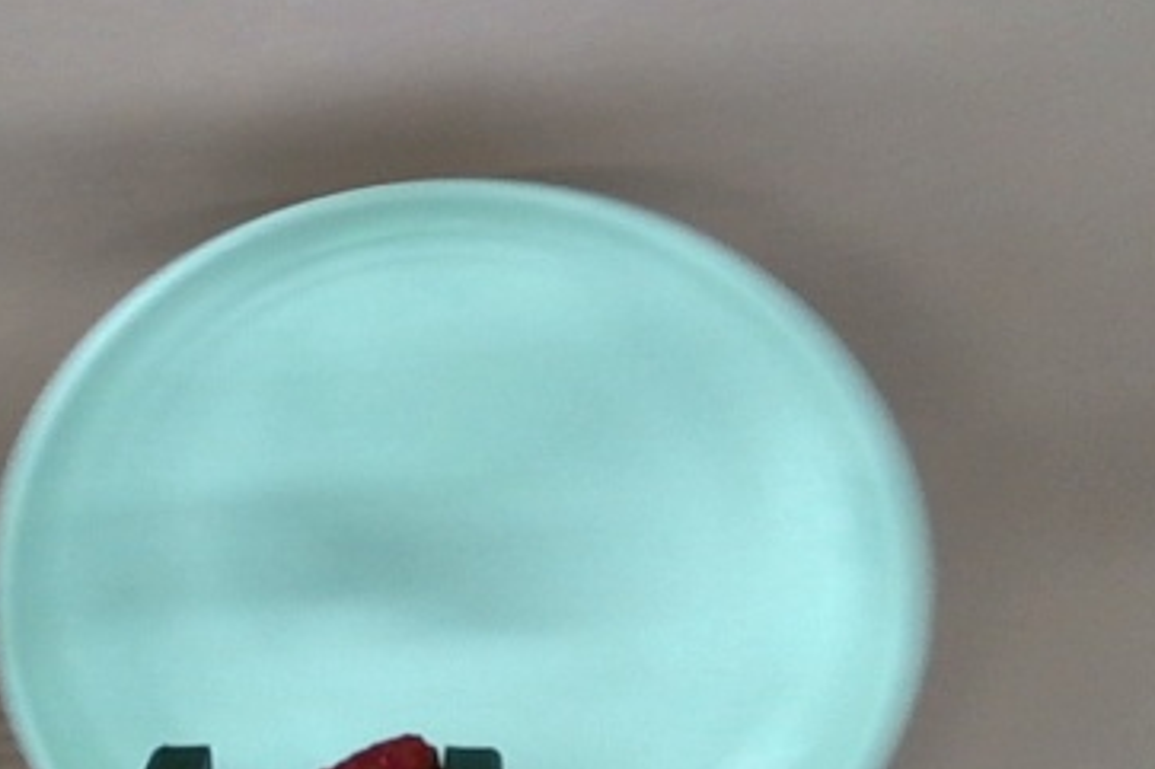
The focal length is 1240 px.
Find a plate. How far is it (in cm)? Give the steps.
Position in the image: (464, 464)
Edges: (9, 464), (927, 621)
Size in the image = sqrt((927 - 9)^2 + (621 - 464)^2) = 931 px
Actual size: about 19.5 cm
Depth = focal length * actual size / size in the image = 1240 * 19.5 / 931 = 26.0 cm
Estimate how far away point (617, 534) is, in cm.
27.8
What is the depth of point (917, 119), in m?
0.253
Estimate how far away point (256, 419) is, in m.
0.271
